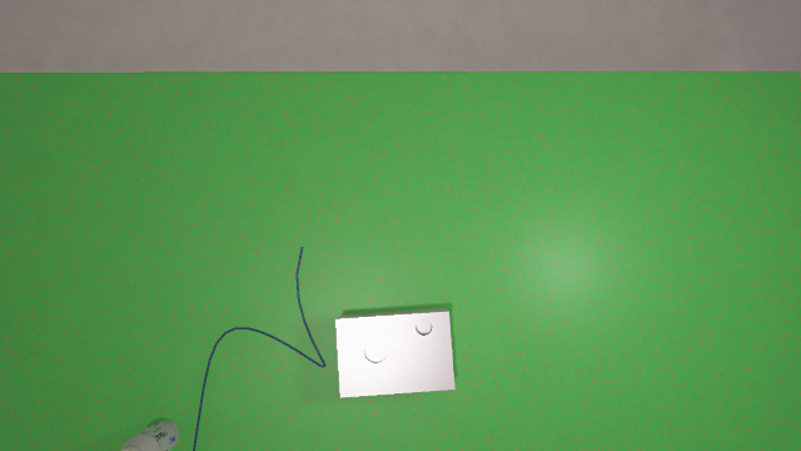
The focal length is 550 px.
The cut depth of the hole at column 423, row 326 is 18 millimetres.
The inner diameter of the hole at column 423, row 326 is 23 millimetres.
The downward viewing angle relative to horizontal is 85°.
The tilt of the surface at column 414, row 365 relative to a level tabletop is 0°.
